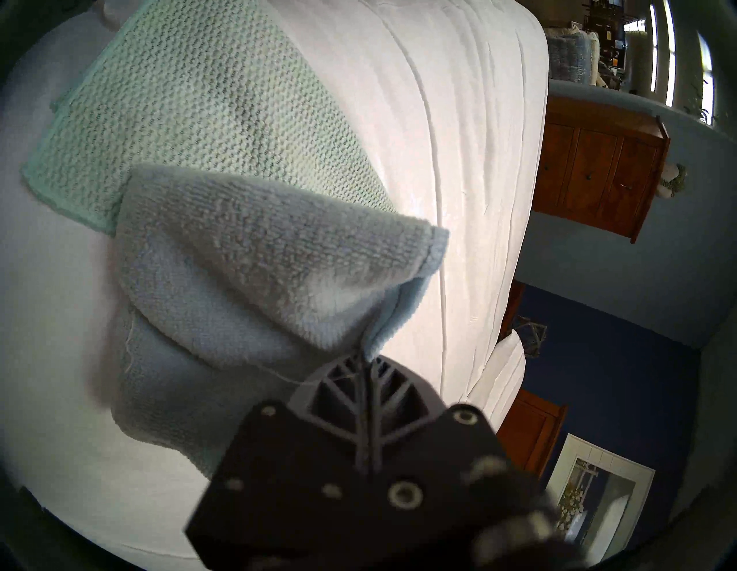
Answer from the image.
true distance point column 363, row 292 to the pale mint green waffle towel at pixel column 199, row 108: 12.8 cm.
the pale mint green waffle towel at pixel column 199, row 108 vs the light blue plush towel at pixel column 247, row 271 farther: The pale mint green waffle towel.
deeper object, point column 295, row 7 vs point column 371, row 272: Point column 295, row 7.
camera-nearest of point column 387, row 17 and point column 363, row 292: Point column 363, row 292.
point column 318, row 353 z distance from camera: 12.2 cm.
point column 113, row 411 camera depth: 12.3 cm.
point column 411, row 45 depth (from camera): 23.4 cm.
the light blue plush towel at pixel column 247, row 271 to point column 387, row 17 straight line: 26.9 cm.
